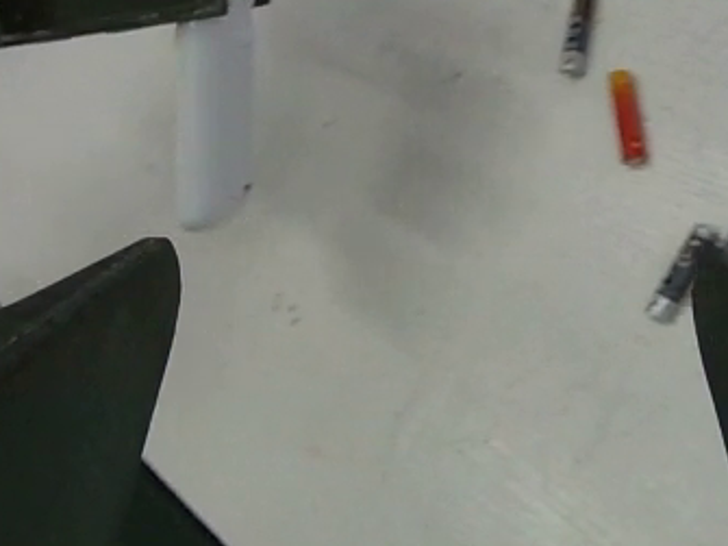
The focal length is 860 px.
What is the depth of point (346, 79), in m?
0.478
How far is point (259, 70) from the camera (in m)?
0.517
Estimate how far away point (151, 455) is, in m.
0.475
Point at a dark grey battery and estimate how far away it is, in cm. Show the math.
Pixel: (668, 299)
Endpoints: (656, 321), (709, 226)
Apparent span = √((709 − 656)² + (321 − 226)²) = 109 px
Actual span ≈ 4.4 cm
Depth = focal length × actual span / apparent span = 860 × 4.4 / 109 = 34.7 cm
